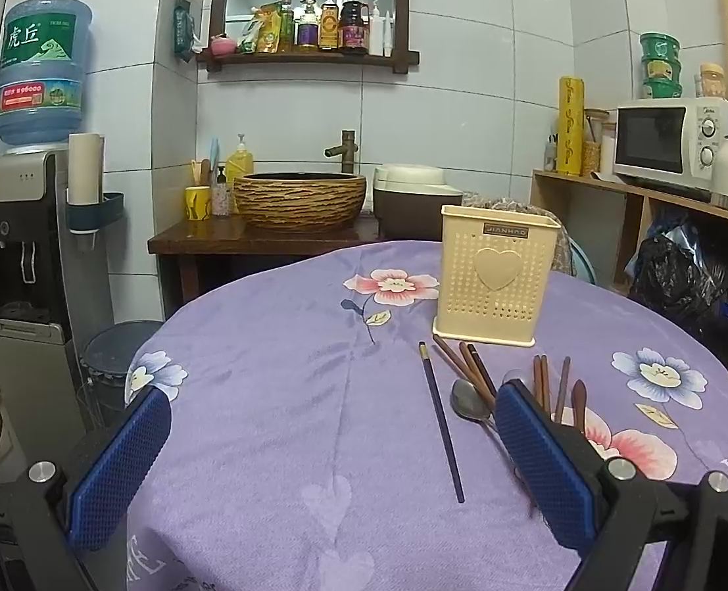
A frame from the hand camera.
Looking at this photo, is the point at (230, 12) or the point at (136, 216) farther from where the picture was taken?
point at (230, 12)
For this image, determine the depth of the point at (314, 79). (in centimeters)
125.7
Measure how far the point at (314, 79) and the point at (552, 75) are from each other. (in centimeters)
95.5
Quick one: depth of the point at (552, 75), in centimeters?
132.4
